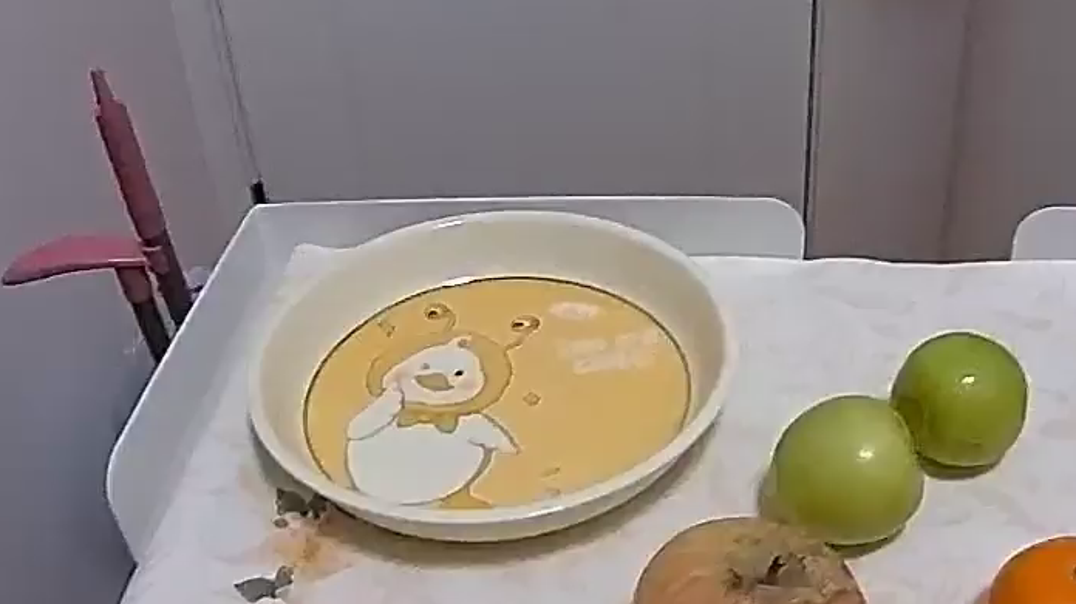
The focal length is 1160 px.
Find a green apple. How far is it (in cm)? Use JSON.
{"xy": [840, 478], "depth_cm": 40.0}
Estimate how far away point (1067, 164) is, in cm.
102.0
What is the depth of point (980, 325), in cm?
52.8
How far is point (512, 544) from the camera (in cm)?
42.7
